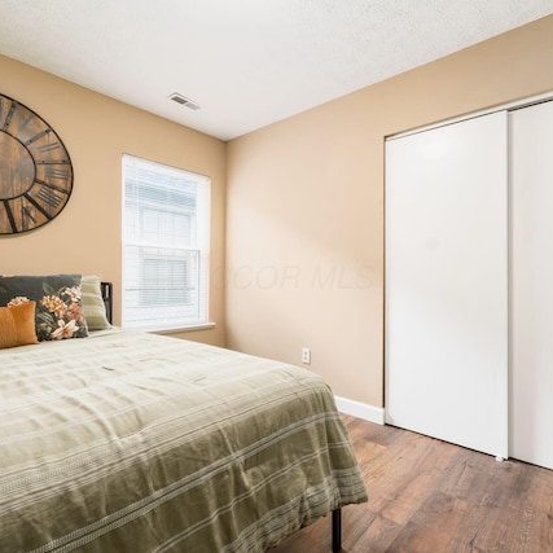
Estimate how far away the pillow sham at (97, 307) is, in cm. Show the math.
Edges: (87, 275), (100, 330)
Physical size: about 37.8 cm
Size in the image = sqrt((100 - 87)^2 + (330 - 275)^2) = 57 px
Focal length: about 350 px
Depth = focal length * physical size / size in the image = 350 * 37.8 / 57 = 232.1 cm
